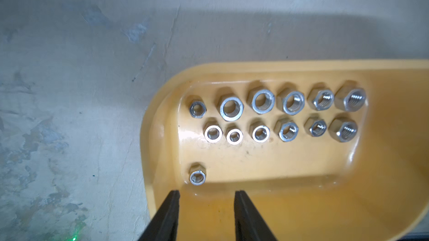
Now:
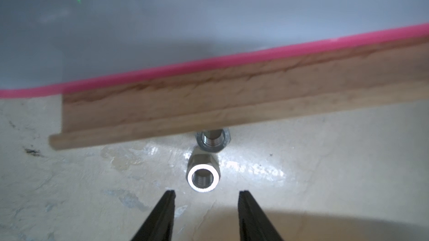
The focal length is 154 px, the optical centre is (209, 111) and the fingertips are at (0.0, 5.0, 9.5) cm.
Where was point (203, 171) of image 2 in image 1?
out of view
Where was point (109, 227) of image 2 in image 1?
[77, 56]
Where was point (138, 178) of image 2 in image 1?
out of view
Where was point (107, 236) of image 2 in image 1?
[78, 69]
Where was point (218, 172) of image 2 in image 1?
out of view
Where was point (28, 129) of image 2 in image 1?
out of view
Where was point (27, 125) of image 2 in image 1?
out of view
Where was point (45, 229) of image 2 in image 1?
[10, 68]
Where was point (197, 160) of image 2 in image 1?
out of view
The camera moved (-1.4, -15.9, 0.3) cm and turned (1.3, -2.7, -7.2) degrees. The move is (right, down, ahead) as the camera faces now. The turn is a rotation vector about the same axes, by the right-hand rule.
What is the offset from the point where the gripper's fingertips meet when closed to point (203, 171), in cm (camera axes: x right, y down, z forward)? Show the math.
Match in image 1: out of view, so can't triangulate
Depth ≈ 12.2 cm
Right of the camera ≈ -0.5 cm
Down from the camera ≈ 4.4 cm
Offset = (right, down, depth) - fingertips = (-0.5, 4.4, 12.2) - (0.0, 5.0, 9.5) = (-0.5, -0.6, 2.7) cm
Between the fingers? no
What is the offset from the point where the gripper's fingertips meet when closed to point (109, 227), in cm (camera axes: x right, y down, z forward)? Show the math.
Match in image 1: (77, 56)
Lens distortion: small
Corrected for the turn = (77, 56) rotated by (-1.3, 2.7, 7.2) degrees = (97, 47)
Parallax in y = 47 - 227 = -180 px
Pixels from centre = 47 - 111 = -64 px
Depth = (focal length · move down - pixels from centre · move ahead) / parallax = (154 · (-15.9) - (-64) · 0.3) / (-180) = (-2448.6 - (-19.2)) / (-180) = -2429.4 / (-180) = 13.5 cm
Right of the camera ≈ -8.8 cm
Down from the camera ≈ 9.5 cm
Offset = (right, down, depth) - fingertips = (-8.8, 9.5, 13.5) - (0.0, 5.0, 9.5) = (-8.8, 4.5, 4.0) cm
Between the fingers? no
